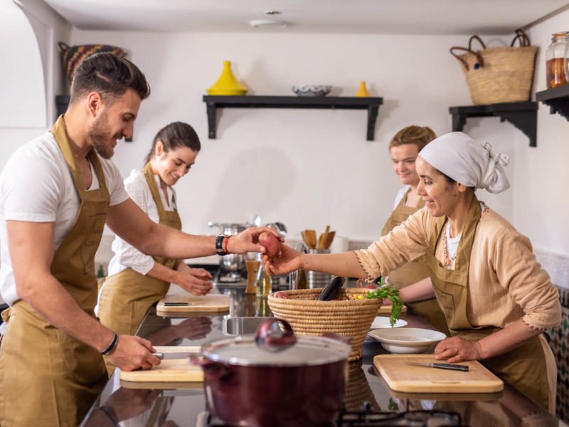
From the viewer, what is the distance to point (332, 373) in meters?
1.18

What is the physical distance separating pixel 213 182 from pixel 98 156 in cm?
269

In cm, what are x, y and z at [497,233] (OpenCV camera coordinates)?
(61, 6, 206)

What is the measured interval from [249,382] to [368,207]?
3775mm

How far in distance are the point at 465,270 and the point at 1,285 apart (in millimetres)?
1321

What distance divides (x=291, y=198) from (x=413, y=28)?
1358mm

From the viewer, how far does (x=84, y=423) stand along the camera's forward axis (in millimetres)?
1437

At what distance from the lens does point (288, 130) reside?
4848mm

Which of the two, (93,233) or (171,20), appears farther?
(171,20)

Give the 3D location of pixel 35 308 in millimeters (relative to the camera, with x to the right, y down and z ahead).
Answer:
(-615, 234, 1767)

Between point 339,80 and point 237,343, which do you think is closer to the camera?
point 237,343

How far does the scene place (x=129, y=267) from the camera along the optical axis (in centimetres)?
318

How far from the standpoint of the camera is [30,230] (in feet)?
5.76

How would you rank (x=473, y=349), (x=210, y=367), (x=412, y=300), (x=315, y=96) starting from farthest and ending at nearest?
(x=315, y=96) → (x=412, y=300) → (x=473, y=349) → (x=210, y=367)

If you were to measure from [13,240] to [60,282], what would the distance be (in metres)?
0.19

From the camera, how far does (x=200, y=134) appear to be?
482 centimetres

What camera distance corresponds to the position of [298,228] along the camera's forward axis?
15.9 feet

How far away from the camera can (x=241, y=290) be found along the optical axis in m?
3.58

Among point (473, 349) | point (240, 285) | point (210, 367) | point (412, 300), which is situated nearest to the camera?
point (210, 367)

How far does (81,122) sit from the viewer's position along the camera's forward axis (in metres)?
2.00

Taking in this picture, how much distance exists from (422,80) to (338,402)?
3.88 m

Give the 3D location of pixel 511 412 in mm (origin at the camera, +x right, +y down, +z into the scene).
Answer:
(492, 430, 1551)
